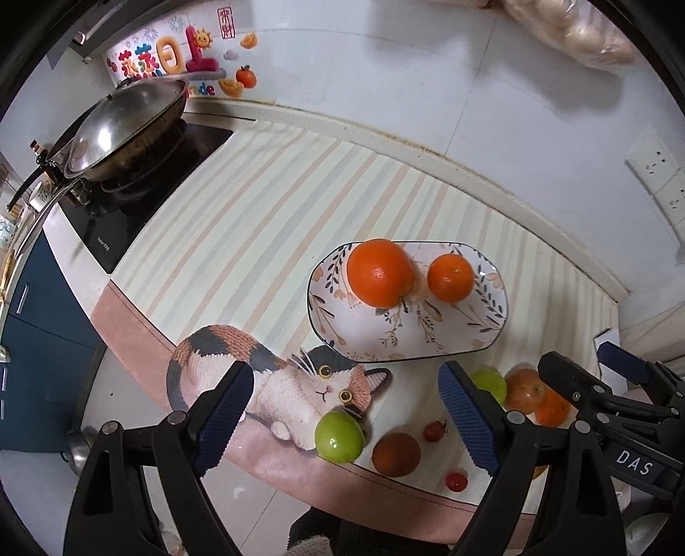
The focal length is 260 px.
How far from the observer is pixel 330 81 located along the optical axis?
1.169 feet

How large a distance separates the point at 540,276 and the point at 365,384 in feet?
1.183

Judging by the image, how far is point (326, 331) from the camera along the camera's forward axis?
307 millimetres

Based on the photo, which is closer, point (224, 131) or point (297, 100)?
point (297, 100)

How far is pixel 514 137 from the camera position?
290mm

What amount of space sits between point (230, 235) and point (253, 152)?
20.0cm

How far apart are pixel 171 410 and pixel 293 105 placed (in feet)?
1.923

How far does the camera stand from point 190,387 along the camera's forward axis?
11.37 inches

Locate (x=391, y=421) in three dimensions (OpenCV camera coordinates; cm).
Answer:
(5.8, 16.1, 28.9)

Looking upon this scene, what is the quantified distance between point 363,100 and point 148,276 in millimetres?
473

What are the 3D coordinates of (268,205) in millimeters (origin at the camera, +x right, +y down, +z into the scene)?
(-124, -137, 397)

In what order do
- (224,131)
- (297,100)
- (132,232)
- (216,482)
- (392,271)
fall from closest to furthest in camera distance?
(392,271) < (132,232) < (297,100) < (224,131) < (216,482)

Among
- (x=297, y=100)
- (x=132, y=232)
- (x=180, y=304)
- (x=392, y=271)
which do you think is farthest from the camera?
(x=297, y=100)

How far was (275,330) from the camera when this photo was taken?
325 mm

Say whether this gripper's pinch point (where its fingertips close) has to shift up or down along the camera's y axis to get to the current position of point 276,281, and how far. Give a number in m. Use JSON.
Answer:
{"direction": "up", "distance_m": 0.047}

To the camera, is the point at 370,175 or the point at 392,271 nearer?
the point at 392,271

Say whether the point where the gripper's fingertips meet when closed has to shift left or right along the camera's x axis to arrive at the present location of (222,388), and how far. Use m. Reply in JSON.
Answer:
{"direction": "left", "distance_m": 0.047}

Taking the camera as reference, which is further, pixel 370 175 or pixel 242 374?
pixel 370 175

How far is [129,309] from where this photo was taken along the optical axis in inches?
12.63

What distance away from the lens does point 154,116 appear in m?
0.286

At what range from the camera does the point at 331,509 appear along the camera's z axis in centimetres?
24.2

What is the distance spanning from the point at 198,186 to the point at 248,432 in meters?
0.427

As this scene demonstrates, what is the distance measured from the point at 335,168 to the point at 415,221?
17.2cm

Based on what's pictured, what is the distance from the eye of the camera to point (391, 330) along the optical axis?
1.065 feet

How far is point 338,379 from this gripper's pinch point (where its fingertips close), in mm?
191

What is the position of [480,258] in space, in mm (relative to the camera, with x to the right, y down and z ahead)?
(200, -48, 347)

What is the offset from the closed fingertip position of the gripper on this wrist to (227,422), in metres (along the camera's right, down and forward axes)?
(-0.044, 0.015, -0.048)
